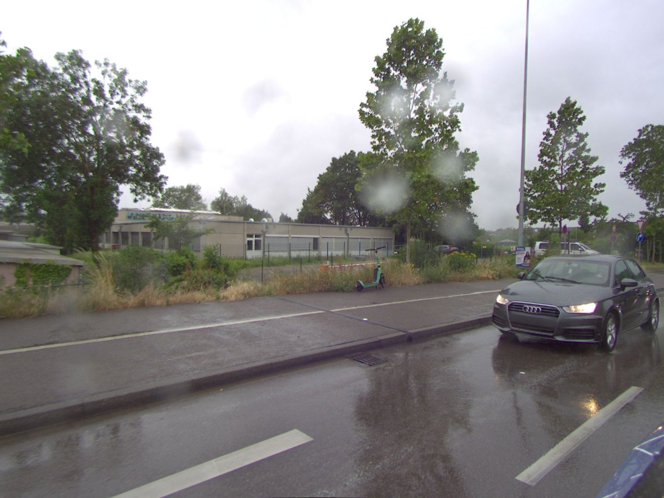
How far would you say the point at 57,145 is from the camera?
27.1 m

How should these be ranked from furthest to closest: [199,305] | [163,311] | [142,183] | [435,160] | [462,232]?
[462,232]
[142,183]
[435,160]
[199,305]
[163,311]

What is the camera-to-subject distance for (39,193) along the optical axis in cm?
2460

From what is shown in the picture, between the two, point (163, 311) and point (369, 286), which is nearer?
point (163, 311)

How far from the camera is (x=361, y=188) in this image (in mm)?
13785

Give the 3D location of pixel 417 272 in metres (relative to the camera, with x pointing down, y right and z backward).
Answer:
(0.77, 2.95, -14.39)

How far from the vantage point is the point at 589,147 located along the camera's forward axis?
21.4 m

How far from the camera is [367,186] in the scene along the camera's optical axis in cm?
1359

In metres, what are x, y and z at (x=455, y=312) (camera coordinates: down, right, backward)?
(1.27, 2.55, -8.63)

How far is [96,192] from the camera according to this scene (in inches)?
1135

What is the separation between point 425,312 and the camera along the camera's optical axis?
337 inches

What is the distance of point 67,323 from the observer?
250 inches

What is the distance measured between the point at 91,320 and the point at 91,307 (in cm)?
85

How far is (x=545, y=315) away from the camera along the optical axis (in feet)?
20.8

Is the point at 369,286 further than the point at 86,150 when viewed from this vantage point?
No

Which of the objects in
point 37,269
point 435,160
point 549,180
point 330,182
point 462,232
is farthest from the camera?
point 330,182

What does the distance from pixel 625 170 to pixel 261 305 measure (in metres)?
53.8

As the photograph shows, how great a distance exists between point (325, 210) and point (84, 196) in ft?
148

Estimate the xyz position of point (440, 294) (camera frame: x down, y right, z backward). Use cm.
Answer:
(117, 289, -1110)

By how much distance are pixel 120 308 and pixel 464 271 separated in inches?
508

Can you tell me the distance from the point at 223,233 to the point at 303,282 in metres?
33.2

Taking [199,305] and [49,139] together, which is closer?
[199,305]

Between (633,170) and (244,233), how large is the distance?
43.4m
